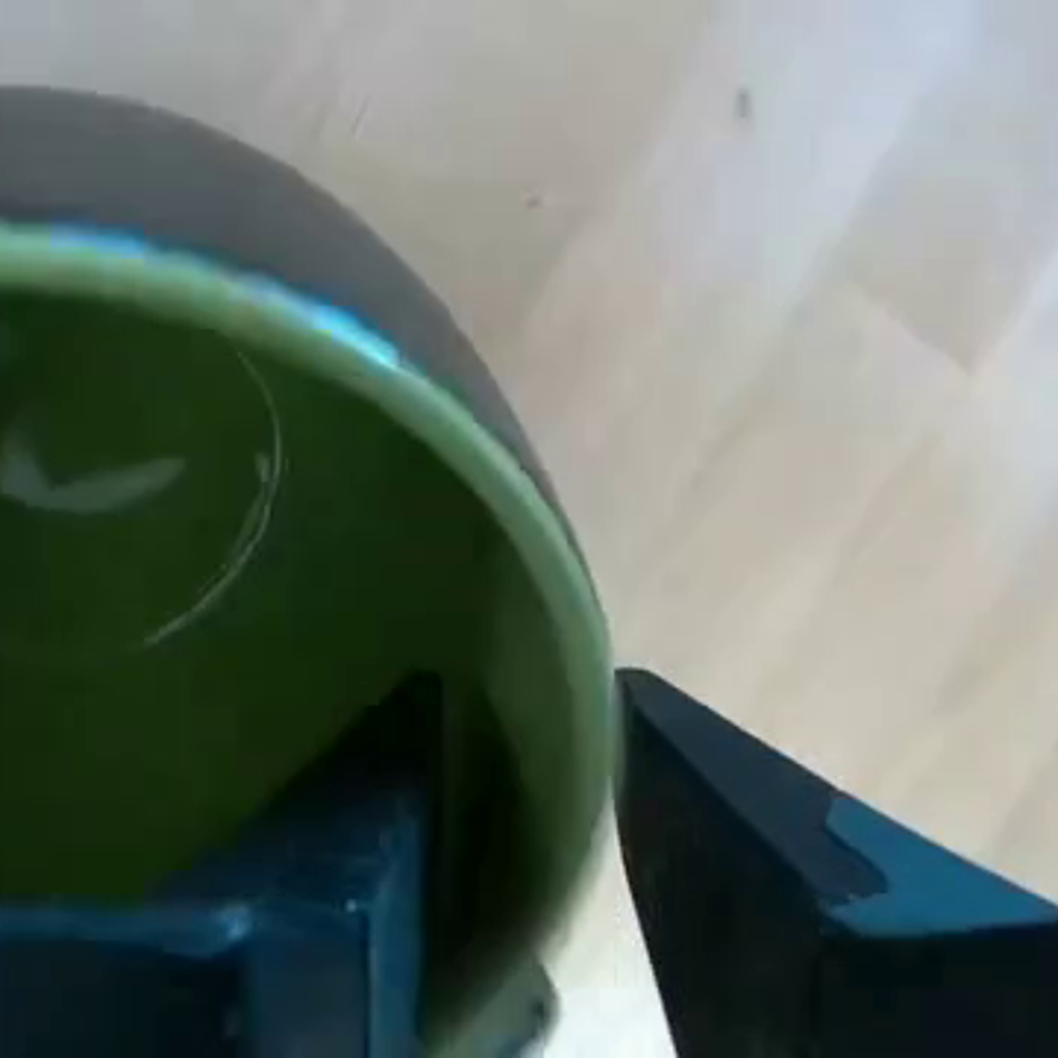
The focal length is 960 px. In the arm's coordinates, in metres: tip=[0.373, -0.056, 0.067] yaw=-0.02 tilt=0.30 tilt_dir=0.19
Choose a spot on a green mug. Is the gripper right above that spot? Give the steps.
Green mug: pixel (19, 483)
Spot straight below the gripper: (522, 705)
Gap right in the picture ≈ -0.060 m
Gap up in the picture ≈ 0.015 m
Picture right, in the arm's axes = (cos(yaw), sin(yaw)) = (cos(-0.02), sin(-0.02)) = (1.000, -0.020)
Picture up, in the arm's axes = (-sin(yaw), cos(yaw)) = (0.020, 1.000)
Move = gap right × picture right + gap up × picture up = -0.060 × (1.000, -0.020) + 0.015 × (0.020, 1.000) = (-0.060, 0.016) m
Target = tip + move = (0.373, -0.056) + (-0.060, 0.016) = (0.313, -0.040) m
Distance to move = √((-0.060)² + 0.016²) = 0.062 m
Lined up (within 0.02 m)? 0.062 ≥ 0.02, so no
